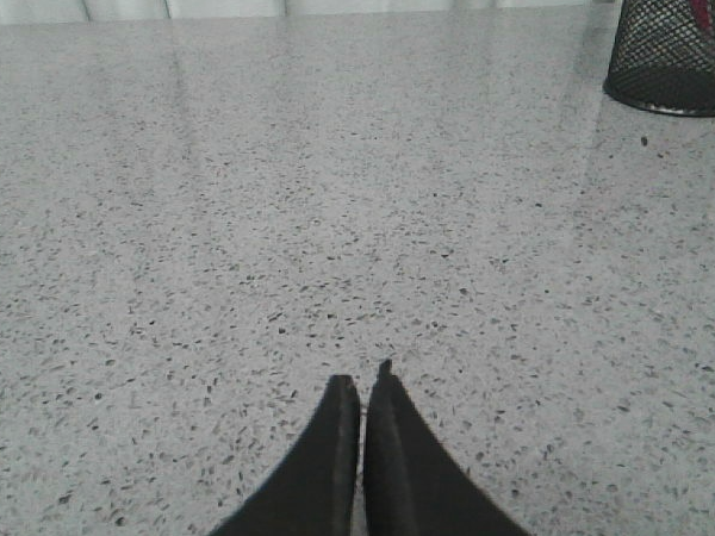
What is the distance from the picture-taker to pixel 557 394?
0.568 ft

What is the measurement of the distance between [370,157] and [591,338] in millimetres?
154

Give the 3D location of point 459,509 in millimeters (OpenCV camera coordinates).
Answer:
(12, 29, 72)

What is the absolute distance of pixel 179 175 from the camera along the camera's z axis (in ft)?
0.966

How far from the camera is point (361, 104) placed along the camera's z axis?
0.365m

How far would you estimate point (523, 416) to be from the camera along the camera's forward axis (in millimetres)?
167

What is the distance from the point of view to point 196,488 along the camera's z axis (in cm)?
15.3

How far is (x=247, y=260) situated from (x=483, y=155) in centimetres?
13.9

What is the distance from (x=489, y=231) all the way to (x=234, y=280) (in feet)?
0.346

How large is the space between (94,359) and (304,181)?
0.430ft

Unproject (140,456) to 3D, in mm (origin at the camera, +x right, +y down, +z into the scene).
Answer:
(-59, 51, 162)

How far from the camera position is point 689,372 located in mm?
178

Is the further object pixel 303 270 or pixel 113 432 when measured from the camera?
pixel 303 270

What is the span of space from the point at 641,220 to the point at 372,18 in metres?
0.368

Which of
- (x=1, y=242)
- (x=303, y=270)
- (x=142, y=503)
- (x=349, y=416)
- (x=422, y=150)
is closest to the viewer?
(x=349, y=416)

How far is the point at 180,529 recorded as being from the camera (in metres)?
0.145

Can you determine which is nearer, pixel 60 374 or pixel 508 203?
pixel 60 374

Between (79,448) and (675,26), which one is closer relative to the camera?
(79,448)

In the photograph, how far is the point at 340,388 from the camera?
0.105 m

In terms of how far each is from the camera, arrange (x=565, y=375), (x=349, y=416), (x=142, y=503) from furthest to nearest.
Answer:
(x=565, y=375), (x=142, y=503), (x=349, y=416)

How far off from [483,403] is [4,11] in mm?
590

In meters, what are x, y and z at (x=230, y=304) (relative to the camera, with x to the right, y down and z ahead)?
(-0.045, 0.013, 0.211)

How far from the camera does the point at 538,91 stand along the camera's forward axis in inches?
14.58
